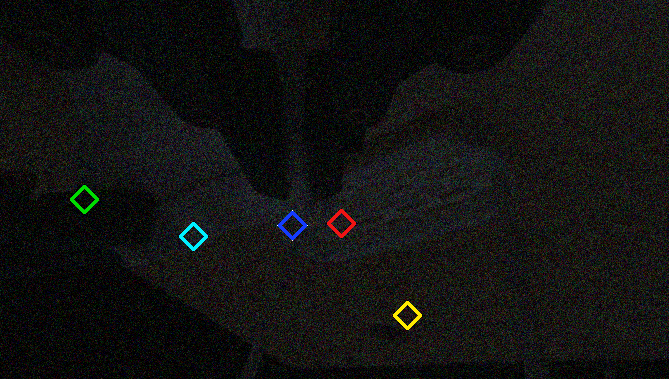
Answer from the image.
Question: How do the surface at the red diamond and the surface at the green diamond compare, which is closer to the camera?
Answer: the surface at the green diamond

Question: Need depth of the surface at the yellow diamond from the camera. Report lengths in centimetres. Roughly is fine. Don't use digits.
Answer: thirty-six centimetres

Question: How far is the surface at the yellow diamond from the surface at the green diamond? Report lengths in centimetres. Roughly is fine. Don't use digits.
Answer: thirty-two centimetres

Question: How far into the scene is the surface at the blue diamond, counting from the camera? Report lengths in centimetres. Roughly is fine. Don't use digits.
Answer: twenty-six centimetres

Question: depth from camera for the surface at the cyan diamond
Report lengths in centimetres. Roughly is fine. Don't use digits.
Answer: thirteen centimetres

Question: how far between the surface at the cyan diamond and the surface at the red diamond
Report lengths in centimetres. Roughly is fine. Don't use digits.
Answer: fourteen centimetres

